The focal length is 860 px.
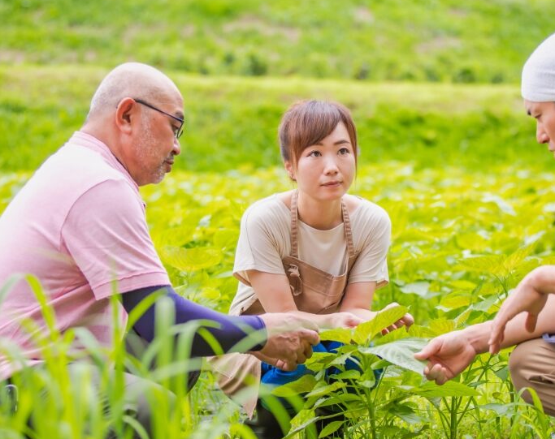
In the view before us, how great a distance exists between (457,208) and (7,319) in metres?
2.84

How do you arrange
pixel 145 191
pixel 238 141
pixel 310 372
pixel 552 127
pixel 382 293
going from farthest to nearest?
1. pixel 238 141
2. pixel 145 191
3. pixel 382 293
4. pixel 310 372
5. pixel 552 127

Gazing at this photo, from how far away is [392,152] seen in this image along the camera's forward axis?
10686mm

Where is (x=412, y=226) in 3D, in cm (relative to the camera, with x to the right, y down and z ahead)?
(57, 3, 361)

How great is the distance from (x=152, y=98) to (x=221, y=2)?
15.7 metres

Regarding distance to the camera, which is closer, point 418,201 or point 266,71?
point 418,201

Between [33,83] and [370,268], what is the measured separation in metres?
11.0

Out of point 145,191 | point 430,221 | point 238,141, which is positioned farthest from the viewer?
point 238,141

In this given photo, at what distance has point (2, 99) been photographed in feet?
39.2

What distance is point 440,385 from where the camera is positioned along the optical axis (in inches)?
74.1

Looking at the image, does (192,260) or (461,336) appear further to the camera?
(192,260)

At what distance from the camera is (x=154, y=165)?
84.4 inches

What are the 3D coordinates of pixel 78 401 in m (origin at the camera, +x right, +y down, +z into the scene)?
(-0.26, 0.24, 1.14)

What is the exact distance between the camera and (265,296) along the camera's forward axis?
2.24 meters

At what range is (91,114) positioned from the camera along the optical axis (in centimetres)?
212

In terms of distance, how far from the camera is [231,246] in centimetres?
321

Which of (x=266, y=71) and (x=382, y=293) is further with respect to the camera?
(x=266, y=71)

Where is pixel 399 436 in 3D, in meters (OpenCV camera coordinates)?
(0.29, 0.52, 2.06)

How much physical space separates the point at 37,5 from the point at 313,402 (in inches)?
650

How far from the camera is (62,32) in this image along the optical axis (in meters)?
16.3

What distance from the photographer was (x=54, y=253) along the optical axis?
1.66 meters

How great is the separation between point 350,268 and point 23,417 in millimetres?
1322

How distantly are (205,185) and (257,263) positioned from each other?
3925 millimetres
